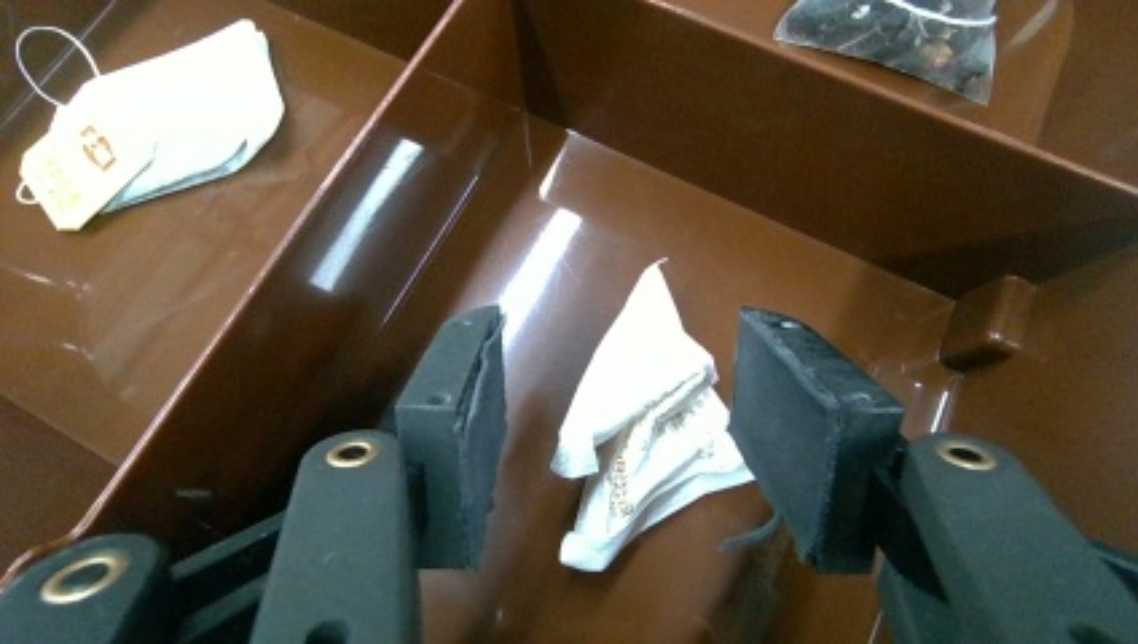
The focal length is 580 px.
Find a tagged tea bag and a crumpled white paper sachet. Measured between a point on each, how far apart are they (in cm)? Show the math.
Tagged tea bag: at (173, 114), depth ≈ 14.6 cm
Crumpled white paper sachet: at (645, 414), depth ≈ 10.6 cm
Gap across the image ≈ 13.4 cm
Depth gap = 14.6 - 10.6 = 4.0 cm
Distance = √(gap across the image² + depth gap²) = √(13.4² + 4.0²) = 14.0 cm
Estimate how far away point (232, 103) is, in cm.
14.7
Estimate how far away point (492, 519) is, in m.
0.124
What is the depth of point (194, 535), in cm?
10.3
